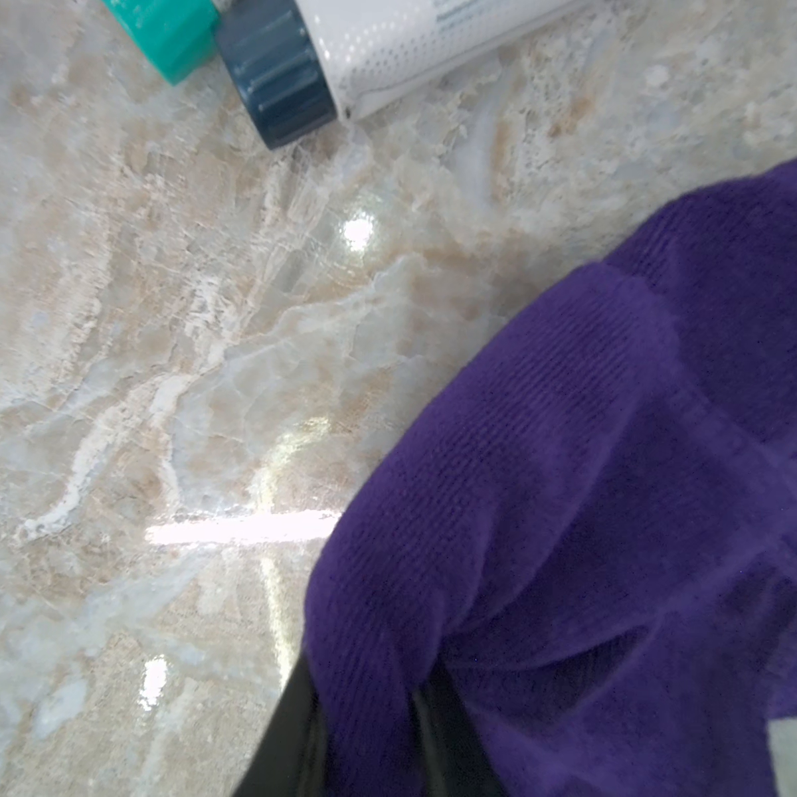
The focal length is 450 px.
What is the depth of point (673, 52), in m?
0.115
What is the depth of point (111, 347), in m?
0.145
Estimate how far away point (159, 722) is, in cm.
18.2
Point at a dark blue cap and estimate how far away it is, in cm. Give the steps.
Position in the image: (264, 42)
Edge pixels: (235, 84), (313, 48)
Size in pixels = √((313 - 235)² + (84 - 48)²) = 86 px
True size ≈ 1.9 cm
Depth = focal length · true size / size in pixels = 450 · 1.9 / 86 = 9.9 cm
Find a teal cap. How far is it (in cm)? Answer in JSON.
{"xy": [184, 48], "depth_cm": 10.5}
